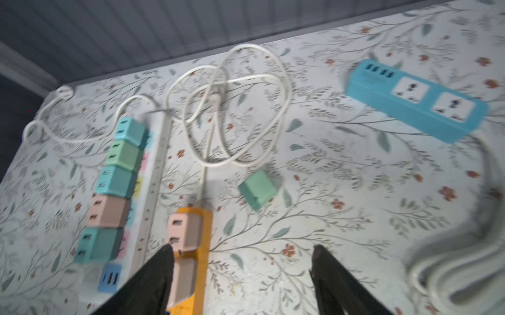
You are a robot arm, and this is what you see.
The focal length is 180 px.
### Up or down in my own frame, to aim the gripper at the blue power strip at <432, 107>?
Go up.

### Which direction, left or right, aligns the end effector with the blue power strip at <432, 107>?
Right for the blue power strip at <432, 107>.

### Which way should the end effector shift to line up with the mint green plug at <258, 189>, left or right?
Confirmed: right.

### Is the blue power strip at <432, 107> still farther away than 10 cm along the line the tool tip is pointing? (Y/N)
Y

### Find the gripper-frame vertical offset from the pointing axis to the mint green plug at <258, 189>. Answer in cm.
The gripper should go 7.0 cm down.

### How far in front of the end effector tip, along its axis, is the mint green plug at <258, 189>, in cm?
14.8 cm ahead.

